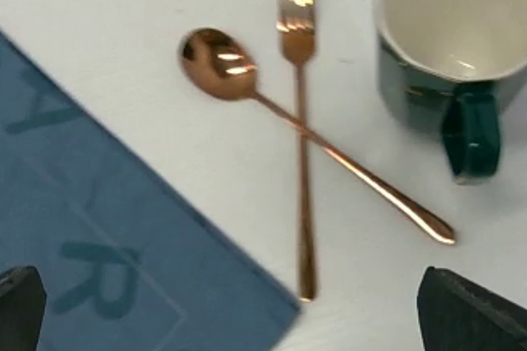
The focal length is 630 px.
After a horizontal flip of the picture, would the copper spoon located at x=219, y=66 sit further to the right or left than the cup located at x=471, y=3?
Answer: right
If you reflected this image in a mirror held along its side edge, would the reflection show the cup located at x=471, y=3 to the left or right of the copper fork located at x=297, y=23?
Answer: left
